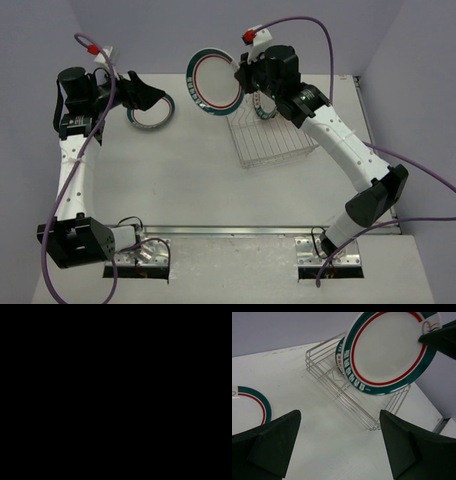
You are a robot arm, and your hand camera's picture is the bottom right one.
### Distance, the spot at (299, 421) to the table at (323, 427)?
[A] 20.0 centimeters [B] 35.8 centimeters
B

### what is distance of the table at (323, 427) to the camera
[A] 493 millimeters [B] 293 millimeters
A

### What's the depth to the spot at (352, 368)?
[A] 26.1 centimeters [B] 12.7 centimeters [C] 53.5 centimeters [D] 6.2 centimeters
A

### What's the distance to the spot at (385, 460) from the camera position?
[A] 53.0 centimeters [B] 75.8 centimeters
A

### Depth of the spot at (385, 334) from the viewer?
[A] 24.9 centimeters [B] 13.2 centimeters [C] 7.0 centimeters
A

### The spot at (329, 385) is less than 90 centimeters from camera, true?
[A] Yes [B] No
A

